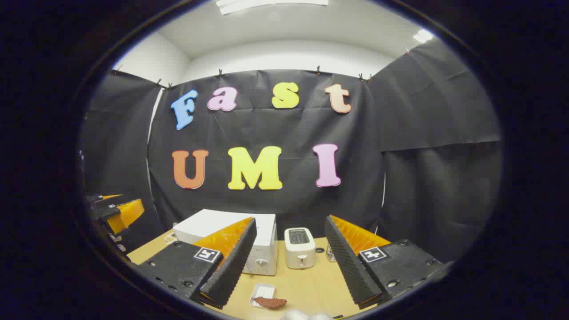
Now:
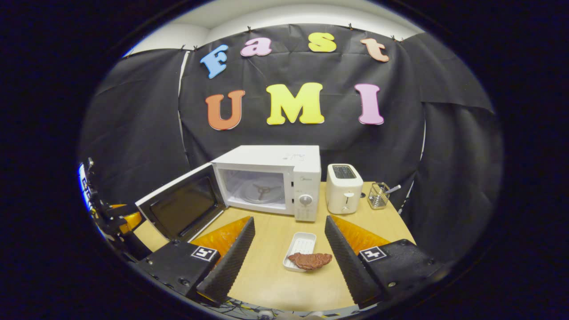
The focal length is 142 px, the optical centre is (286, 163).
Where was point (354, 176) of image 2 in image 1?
[307, 240]
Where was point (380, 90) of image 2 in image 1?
[338, 149]
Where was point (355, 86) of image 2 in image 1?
[314, 147]
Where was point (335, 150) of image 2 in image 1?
[294, 213]
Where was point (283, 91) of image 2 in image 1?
[244, 155]
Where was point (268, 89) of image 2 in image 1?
[230, 151]
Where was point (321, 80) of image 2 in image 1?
[280, 143]
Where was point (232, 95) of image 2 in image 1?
[196, 154]
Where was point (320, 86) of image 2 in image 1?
[279, 150]
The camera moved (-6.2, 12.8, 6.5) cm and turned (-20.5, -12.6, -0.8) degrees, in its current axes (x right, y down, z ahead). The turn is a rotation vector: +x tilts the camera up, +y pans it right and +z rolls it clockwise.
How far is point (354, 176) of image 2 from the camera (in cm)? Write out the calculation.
In image 1: (307, 240)
Lens distortion: too large to triangulate
Depth by eye ≈ 51.1 cm
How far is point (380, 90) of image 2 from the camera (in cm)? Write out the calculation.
In image 1: (338, 149)
Lens distortion: too large to triangulate
Depth by eye ≈ 65.0 cm
